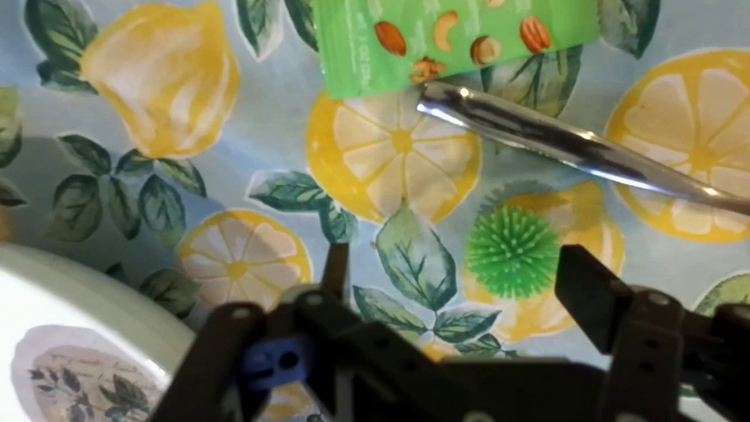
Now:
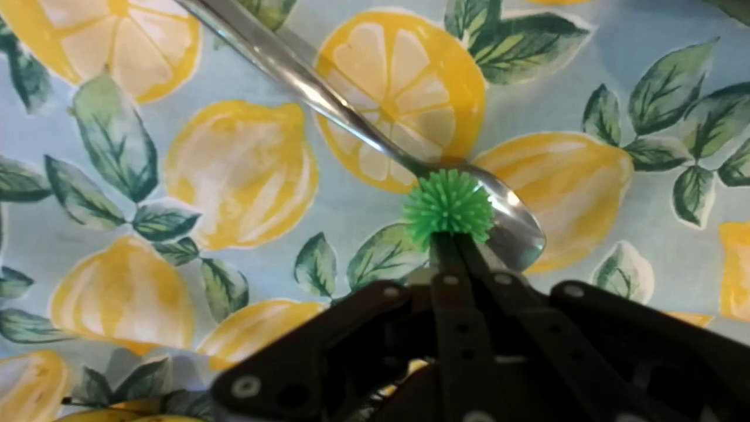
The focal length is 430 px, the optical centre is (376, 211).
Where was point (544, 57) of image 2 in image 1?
out of view
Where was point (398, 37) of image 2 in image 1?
[703, 79]
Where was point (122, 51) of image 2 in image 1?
[410, 182]
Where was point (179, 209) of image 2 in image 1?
[478, 310]
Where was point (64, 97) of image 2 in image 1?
[369, 235]
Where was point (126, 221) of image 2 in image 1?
[428, 329]
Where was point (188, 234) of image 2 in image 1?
[489, 331]
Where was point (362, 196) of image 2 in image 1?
[681, 255]
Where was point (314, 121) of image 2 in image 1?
[613, 191]
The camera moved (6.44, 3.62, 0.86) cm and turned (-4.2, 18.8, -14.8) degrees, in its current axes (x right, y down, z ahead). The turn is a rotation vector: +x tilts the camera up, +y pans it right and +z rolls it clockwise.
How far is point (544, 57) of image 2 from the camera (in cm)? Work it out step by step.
Same point in image 1: out of view, so can't triangulate
Estimated depth ≈ 18.1 cm
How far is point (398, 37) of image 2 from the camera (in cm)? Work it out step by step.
Same point in image 1: (703, 79)
Lens distortion: small
Without the rotation = (703, 79) rotated by (4.2, -18.8, 14.8) degrees = (545, 128)
Parallax in x = 545 − 398 = 147 px
Pixels from centre = 545 − 376 = 169 px
Depth = (focal length × move right − pixels from centre × move ahead) ÷ parallax = (430 × 6.44 − 169 × 0.86) ÷ 147 = (2769.2 − 145.34) ÷ 147 = 2623.86 ÷ 147 = 17.8 cm
